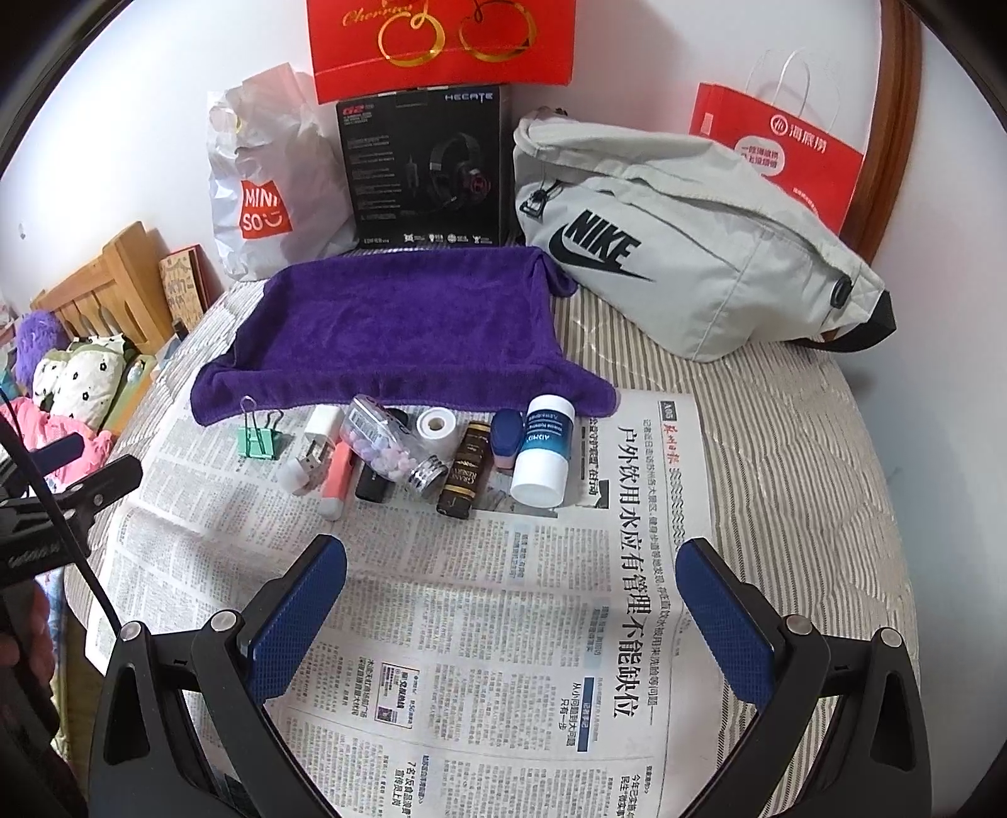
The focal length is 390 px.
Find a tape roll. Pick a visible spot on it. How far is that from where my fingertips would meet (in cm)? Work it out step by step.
Where the fingertips would meet: at (514, 534), depth ≈ 12.9 cm
Tape roll: at (438, 430), depth ≈ 26.6 cm
Forward = object depth - fingertip depth = 26.6 - 12.9 = 13.7 cm
Right of the fingertips ≈ -5.2 cm
Down from the fingertips ≈ -3.5 cm
Straight-line distance = √(forward² + right² + down²) = √(13.7² + (-5.2)² + (-3.5)²) = 15.1 cm
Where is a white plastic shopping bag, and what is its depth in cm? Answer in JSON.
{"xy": [277, 183], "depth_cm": 32.7}
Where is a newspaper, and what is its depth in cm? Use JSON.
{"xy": [515, 660], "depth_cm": 19.3}
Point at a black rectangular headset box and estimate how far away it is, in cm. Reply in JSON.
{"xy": [428, 155], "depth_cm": 37.5}
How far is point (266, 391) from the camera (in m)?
0.298
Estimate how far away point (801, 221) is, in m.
0.212
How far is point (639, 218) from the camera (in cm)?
31.3
